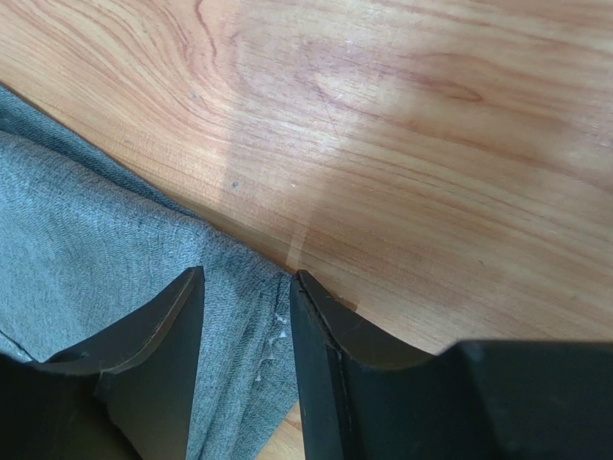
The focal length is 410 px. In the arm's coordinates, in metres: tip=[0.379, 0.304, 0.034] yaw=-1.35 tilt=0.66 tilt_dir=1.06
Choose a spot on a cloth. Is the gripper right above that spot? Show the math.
Cloth: at (63, 240)
Spot straight below the gripper: (261, 260)
Offset right in the image ≈ -0.118 m
Offset up in the image ≈ -0.021 m (measured in the arm's xy plane; from this camera angle, the point appears above the landing spot)
Image right, in the arm's axes = (cos(yaw), sin(yaw)) = (cos(-1.35), sin(-1.35)) = (0.219, -0.976)
Image up, in the arm's axes = (-sin(yaw), cos(yaw)) = (0.976, 0.219)
Move = offset right × image right + offset up × image up = -0.118 × (0.219, -0.976) + (-0.021) × (0.976, 0.219) = (-0.046, 0.111) m
Target = tip + move = (0.379, 0.304) + (-0.046, 0.111) = (0.333, 0.415) m
Length of the move = √((-0.046)² + 0.111²) = 0.120 m
Lined up (within 0.02 m)? 0.120 ≥ 0.02, so no
